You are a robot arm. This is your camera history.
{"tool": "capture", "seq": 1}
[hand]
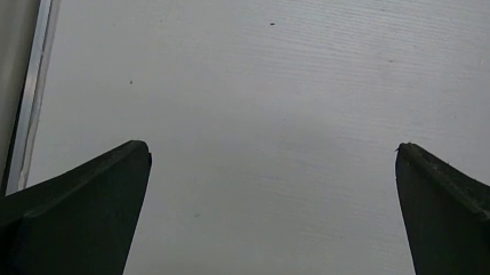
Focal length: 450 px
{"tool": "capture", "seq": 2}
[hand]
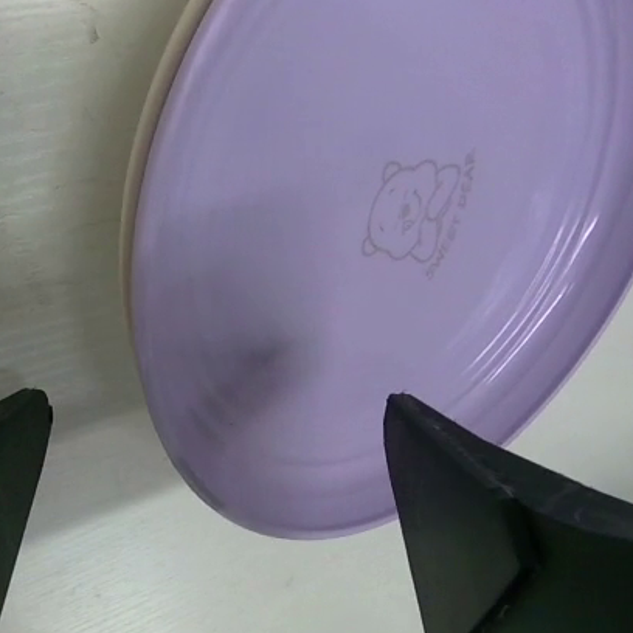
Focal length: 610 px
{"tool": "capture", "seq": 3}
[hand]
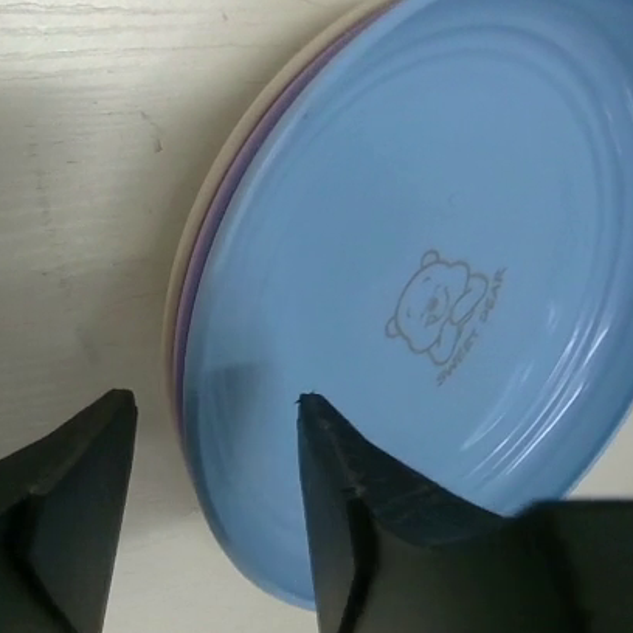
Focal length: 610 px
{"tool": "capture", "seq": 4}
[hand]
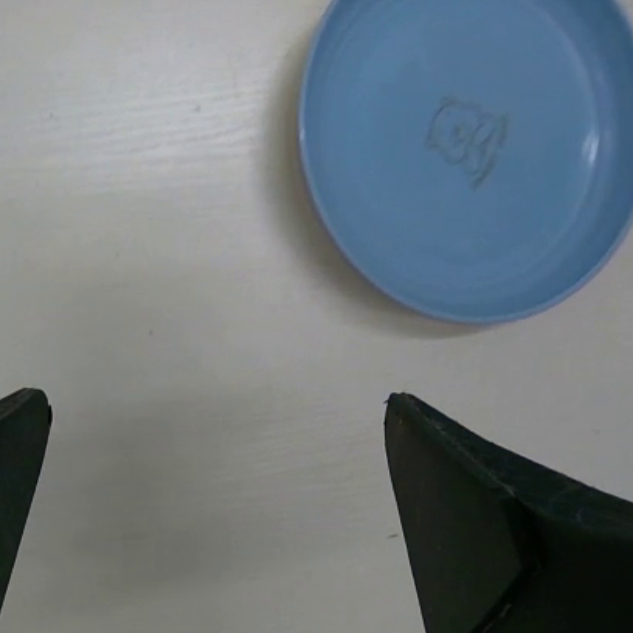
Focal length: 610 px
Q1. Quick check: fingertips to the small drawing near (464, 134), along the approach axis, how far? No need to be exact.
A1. 0.21 m

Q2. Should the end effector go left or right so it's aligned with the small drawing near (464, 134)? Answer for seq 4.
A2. Right

